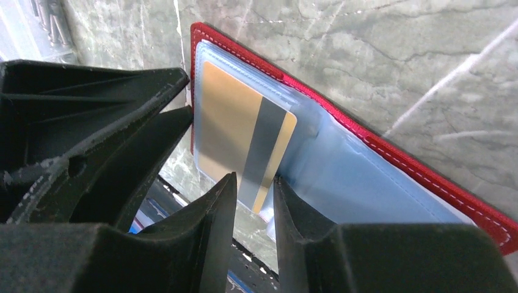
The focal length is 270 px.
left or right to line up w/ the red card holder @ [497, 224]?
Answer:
right
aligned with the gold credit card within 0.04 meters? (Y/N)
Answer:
Y
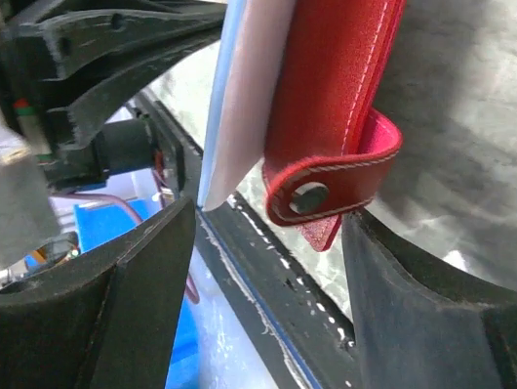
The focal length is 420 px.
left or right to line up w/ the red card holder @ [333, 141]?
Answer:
right
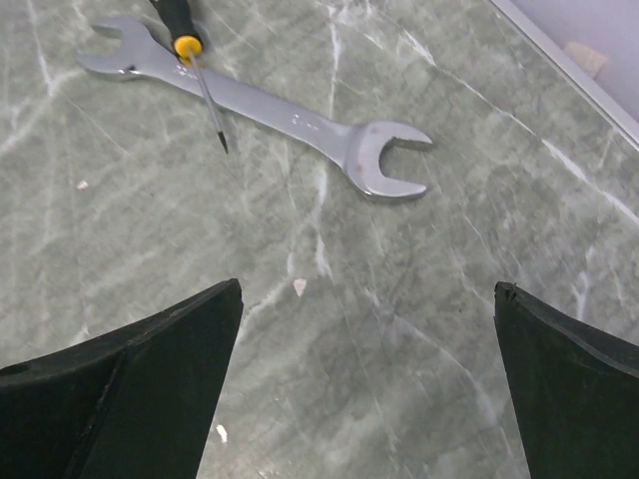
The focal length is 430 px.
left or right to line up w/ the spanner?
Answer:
left
